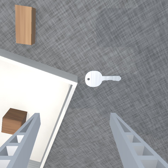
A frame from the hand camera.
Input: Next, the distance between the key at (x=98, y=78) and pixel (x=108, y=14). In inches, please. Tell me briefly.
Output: Roughly 3.6 inches in a straight line.
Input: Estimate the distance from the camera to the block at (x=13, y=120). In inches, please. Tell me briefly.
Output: Approximately 8.6 inches.
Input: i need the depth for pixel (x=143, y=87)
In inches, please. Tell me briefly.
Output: 9.6 inches or so.
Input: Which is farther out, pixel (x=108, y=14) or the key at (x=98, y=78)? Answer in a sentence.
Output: The key at (x=98, y=78) is deeper.
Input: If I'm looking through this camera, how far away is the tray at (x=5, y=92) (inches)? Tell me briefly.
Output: 9.1 inches.
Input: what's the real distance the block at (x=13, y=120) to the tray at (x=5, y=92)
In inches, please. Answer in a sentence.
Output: It comes to 2.0 inches.
